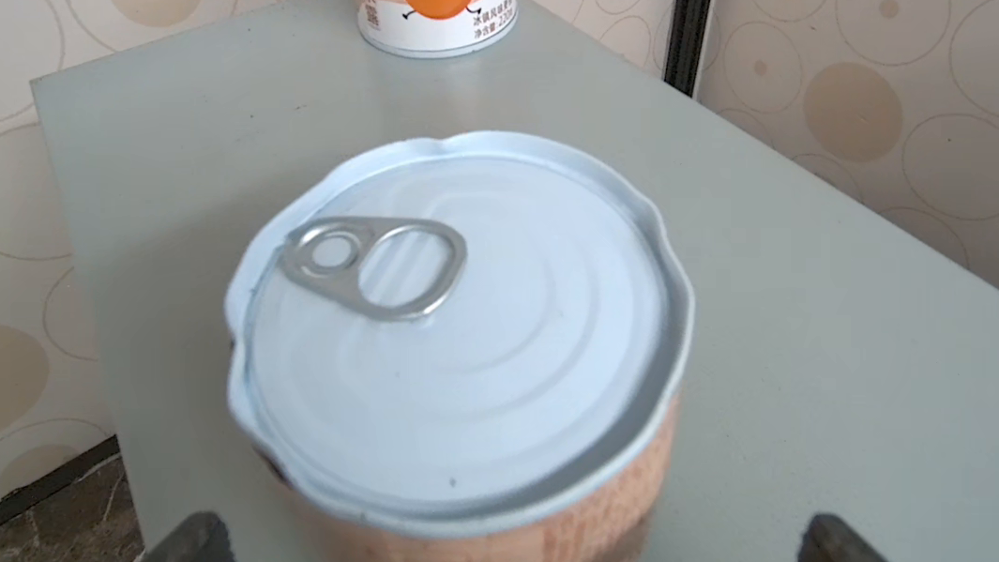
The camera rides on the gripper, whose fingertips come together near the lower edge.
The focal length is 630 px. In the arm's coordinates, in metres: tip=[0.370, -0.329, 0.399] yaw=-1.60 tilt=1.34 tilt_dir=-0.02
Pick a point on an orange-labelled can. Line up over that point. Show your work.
Orange-labelled can: pixel (460, 330)
Going straight down, the gripper lands at: (507, 556)
Error right in the picture ≈ -0.007 m
Error up in the picture ≈ 0.022 m
Picture right, in the arm's axes = (cos(yaw), sin(yaw)) = (cos(-1.60), sin(-1.60)) = (-0.029, -1.000)
Picture up, in the arm's axes = (-sin(yaw), cos(yaw)) = (1.000, -0.029)
Move = error right × picture right + error up × picture up = -0.007 × (-0.029, -1.000) + 0.022 × (1.000, -0.029) = (0.022, 0.006) m
New position = tip + move = (0.370, -0.329) + (0.022, 0.006) = (0.392, -0.323) m
Length of the move = √(0.022² + 0.006²) = 0.023 m
Lined up before the move (within 0.02 m)? 0.023 ≥ 0.02, so no
